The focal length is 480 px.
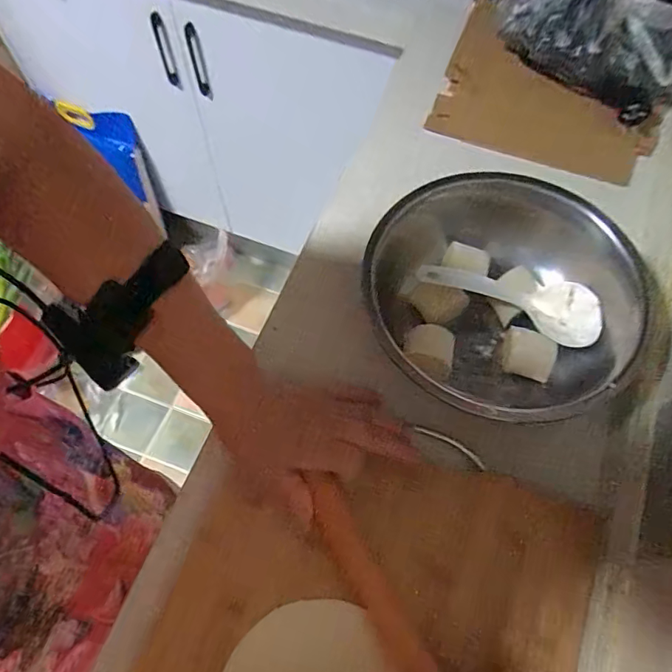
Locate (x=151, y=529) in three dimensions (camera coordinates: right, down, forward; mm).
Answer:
(-230, 242, 562)

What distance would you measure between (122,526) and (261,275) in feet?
3.762

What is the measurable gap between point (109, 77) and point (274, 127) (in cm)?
37.1

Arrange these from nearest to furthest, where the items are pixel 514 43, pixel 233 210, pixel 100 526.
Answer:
pixel 100 526, pixel 514 43, pixel 233 210

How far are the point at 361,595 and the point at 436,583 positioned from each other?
67 millimetres

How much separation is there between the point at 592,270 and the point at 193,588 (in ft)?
1.568

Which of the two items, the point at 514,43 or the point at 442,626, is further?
the point at 514,43

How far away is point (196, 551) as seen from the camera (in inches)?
14.60

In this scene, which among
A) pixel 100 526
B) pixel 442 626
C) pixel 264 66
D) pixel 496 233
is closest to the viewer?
pixel 442 626

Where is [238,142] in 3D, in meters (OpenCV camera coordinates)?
(-0.221, -0.430, 1.150)

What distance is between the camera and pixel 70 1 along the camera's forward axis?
3.305ft

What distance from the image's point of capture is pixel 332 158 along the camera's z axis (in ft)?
3.645

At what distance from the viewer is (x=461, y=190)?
51.3 centimetres

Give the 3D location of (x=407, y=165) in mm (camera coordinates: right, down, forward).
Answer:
(149, -345, 1047)

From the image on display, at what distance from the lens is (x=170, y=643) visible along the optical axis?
0.348 m

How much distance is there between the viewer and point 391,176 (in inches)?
42.80

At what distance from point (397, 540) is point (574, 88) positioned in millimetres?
642

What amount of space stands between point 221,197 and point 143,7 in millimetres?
419

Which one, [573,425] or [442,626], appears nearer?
[442,626]

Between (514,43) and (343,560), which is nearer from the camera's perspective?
(343,560)

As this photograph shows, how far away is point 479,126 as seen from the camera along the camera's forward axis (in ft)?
2.463

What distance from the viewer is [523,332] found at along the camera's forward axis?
0.475 m

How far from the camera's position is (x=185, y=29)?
94.9 centimetres
